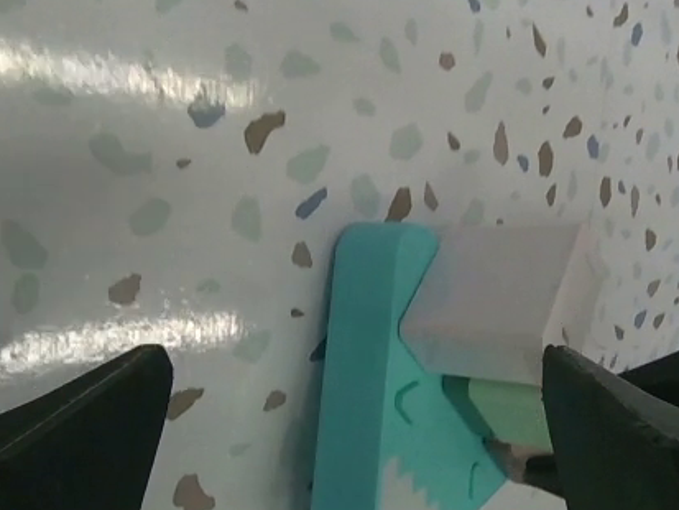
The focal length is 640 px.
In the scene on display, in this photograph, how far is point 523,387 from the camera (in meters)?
0.223

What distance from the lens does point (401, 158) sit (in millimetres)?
267

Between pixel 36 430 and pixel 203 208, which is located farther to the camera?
pixel 203 208

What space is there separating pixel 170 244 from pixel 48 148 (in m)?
0.046

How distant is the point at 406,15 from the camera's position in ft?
0.843

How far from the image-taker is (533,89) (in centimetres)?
31.8

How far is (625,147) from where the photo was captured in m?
0.388

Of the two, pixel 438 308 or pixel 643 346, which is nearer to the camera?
pixel 438 308

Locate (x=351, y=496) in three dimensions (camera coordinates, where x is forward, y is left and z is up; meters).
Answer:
(0.227, -0.004, -0.085)

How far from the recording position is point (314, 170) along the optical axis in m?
0.239

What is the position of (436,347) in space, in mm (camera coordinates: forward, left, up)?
(220, -34, -32)

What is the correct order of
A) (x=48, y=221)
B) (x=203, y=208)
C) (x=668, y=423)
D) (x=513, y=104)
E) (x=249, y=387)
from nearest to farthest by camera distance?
(x=668, y=423) < (x=48, y=221) < (x=203, y=208) < (x=249, y=387) < (x=513, y=104)

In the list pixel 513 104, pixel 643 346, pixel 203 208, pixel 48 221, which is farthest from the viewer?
pixel 643 346

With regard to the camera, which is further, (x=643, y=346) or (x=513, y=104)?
(x=643, y=346)

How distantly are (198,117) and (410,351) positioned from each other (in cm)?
10.7

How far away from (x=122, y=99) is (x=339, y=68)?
83 mm

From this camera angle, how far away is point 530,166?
12.80 inches

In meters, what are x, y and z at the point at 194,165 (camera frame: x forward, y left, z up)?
(0.209, 0.046, 0.029)

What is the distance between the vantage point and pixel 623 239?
0.404 meters

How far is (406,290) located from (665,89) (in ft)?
0.963

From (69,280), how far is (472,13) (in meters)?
0.201

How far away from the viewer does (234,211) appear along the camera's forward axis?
221 millimetres

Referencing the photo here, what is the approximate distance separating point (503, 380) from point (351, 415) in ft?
0.183
